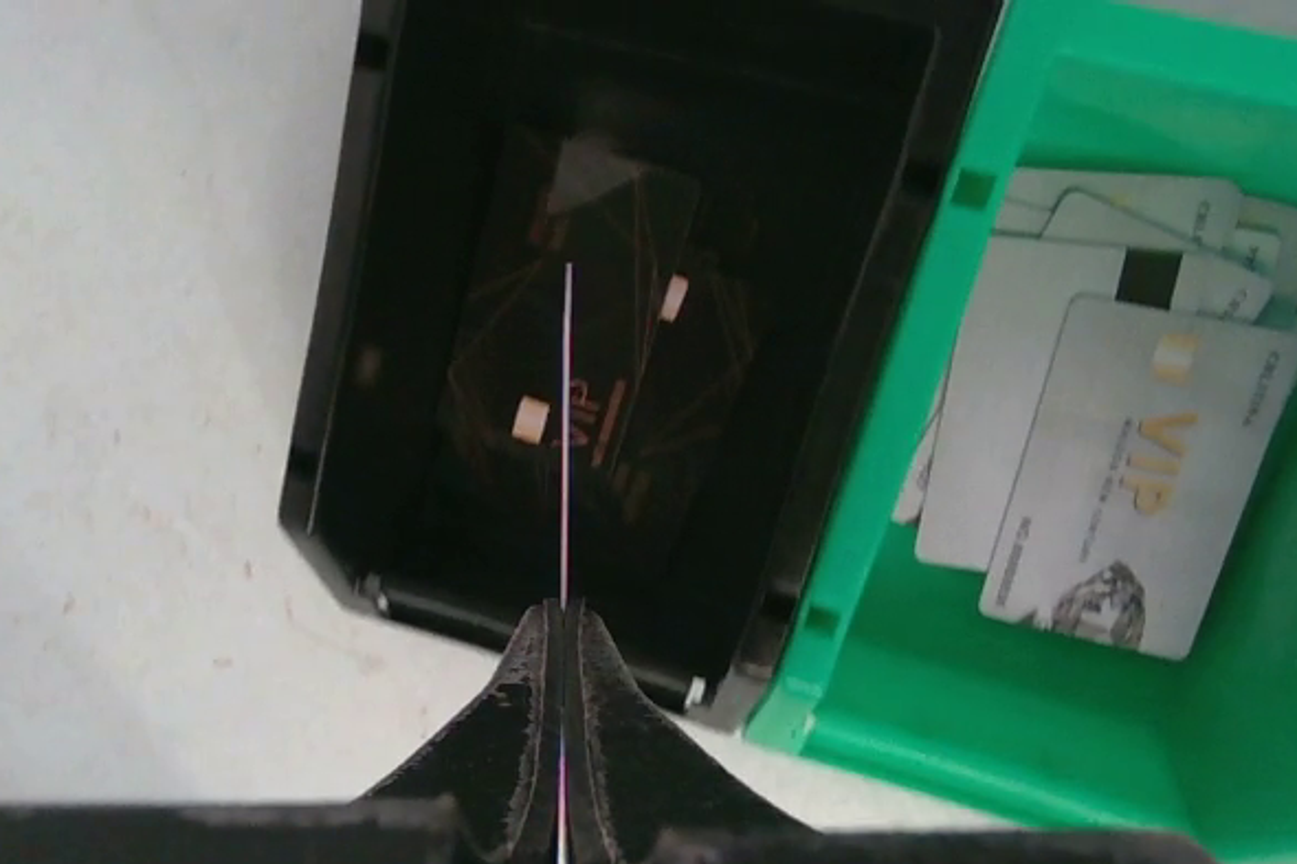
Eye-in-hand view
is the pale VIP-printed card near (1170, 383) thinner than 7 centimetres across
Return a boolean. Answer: true
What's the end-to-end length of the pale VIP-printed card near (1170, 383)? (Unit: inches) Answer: roughly 3.3 inches
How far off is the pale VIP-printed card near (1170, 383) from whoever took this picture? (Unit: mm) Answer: roughly 235 millimetres
